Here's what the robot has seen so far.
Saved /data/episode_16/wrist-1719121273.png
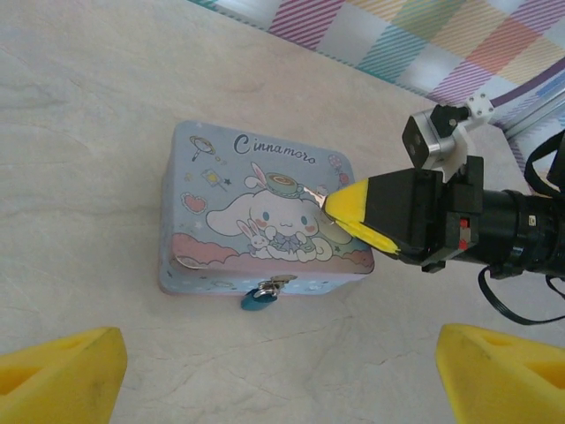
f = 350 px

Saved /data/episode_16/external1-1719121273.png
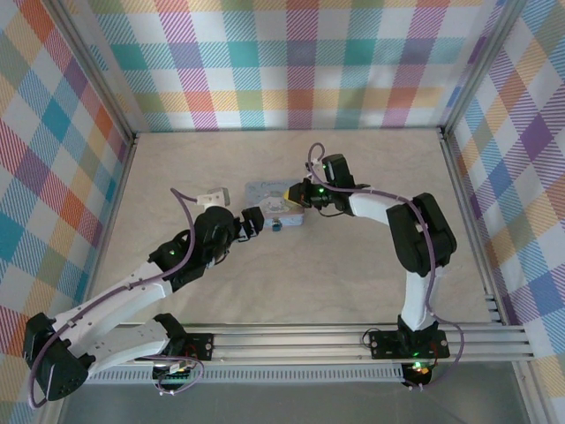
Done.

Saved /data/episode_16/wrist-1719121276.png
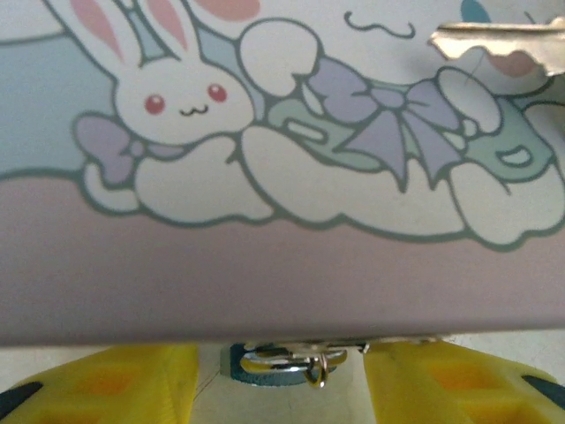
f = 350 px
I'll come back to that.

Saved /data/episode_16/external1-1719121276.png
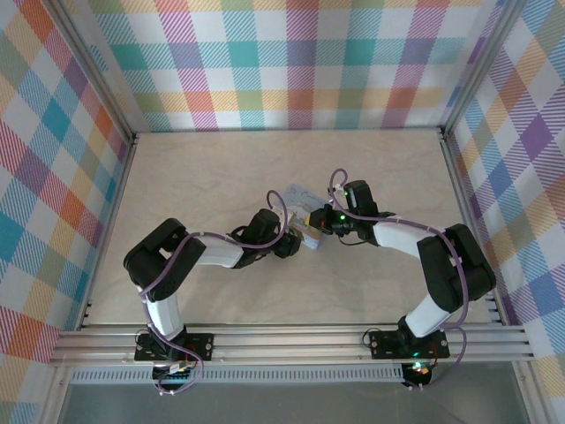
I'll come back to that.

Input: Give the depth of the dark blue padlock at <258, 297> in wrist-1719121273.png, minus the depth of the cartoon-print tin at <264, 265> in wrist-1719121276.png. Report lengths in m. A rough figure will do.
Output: 0.23m
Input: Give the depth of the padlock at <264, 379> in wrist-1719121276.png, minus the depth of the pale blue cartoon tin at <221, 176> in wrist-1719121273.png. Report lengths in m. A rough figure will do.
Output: -0.18m
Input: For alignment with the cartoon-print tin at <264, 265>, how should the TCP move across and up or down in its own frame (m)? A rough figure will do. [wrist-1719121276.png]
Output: left by 0.00m, up by 0.04m
